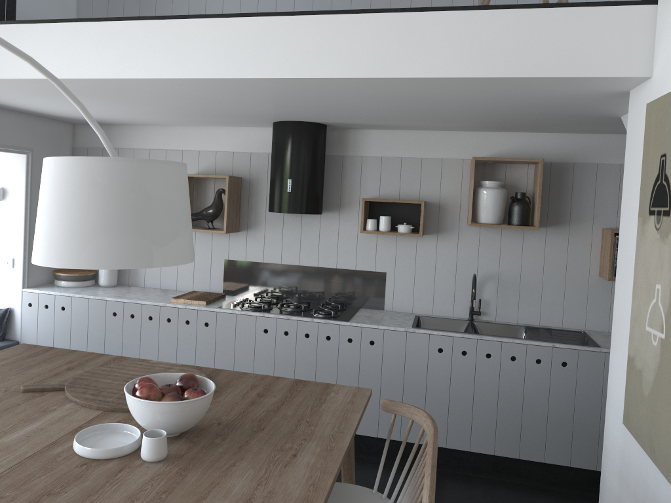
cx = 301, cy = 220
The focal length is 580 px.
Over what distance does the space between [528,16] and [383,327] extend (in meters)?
2.23

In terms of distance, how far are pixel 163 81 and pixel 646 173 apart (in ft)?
7.18

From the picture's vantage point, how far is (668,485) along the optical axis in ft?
6.22

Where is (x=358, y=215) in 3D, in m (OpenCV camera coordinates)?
(0.44, -0.04, 4.54)

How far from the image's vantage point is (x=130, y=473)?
1.74m

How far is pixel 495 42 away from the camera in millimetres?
2455

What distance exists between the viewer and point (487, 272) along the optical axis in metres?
4.31

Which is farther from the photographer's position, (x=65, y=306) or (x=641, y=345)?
(x=65, y=306)

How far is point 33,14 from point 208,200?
209 centimetres

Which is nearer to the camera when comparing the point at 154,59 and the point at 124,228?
the point at 124,228

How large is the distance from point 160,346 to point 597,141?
3.51 metres

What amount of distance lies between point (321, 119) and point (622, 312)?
7.52 ft

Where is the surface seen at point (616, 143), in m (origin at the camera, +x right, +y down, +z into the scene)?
(2.21, -0.54, 4.07)

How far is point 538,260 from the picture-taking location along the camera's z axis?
13.8ft

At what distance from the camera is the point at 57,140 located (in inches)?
195

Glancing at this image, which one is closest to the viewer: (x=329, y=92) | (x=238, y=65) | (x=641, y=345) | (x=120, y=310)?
(x=641, y=345)

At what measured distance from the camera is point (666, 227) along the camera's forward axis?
1892 millimetres

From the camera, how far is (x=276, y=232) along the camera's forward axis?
4.71 metres

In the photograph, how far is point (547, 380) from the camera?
369cm

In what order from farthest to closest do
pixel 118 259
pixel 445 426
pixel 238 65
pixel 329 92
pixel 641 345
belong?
1. pixel 445 426
2. pixel 329 92
3. pixel 238 65
4. pixel 641 345
5. pixel 118 259

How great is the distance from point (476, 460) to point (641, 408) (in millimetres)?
2022

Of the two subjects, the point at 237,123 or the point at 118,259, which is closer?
the point at 118,259

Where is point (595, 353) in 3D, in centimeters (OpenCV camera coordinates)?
(183, 83, 361)
